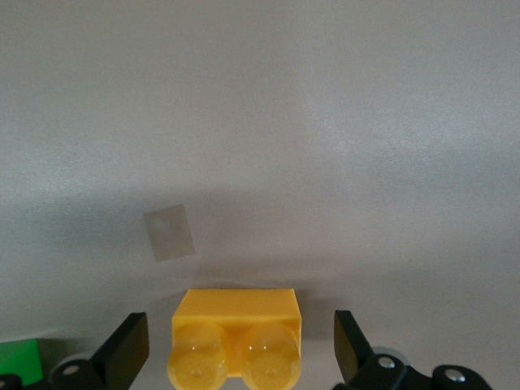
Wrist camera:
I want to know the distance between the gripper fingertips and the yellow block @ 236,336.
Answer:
0.014 m
